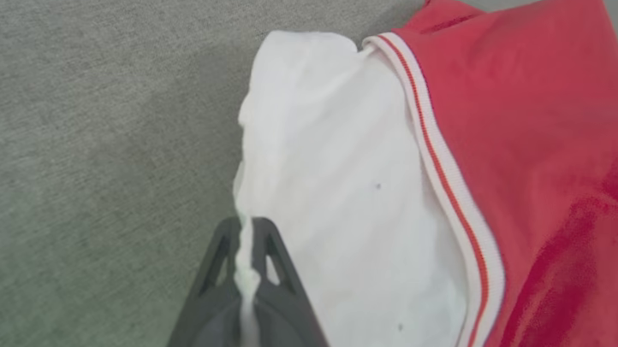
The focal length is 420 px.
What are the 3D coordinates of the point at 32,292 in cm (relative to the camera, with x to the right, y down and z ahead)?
(-8.8, 3.9, 12.6)

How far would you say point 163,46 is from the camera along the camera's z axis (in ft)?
0.61

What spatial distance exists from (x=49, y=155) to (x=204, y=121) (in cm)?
6.3

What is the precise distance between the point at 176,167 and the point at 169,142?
0.039ft

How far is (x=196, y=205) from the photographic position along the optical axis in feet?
0.54

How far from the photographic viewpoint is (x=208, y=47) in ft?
0.65

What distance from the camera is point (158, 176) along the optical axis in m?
0.16

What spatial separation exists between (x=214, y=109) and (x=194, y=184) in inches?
1.50

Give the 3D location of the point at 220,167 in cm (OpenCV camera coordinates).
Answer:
(-3.7, -0.2, 17.5)

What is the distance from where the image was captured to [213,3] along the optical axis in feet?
0.69

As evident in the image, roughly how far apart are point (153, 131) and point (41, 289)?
7.2cm

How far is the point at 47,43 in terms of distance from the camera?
16.1 centimetres

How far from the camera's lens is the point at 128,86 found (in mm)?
171

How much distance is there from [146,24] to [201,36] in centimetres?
2.6

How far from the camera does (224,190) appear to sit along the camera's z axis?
17.2cm

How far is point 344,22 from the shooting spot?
0.806 ft

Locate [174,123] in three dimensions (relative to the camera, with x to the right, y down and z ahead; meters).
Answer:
(-0.057, -0.021, 0.173)
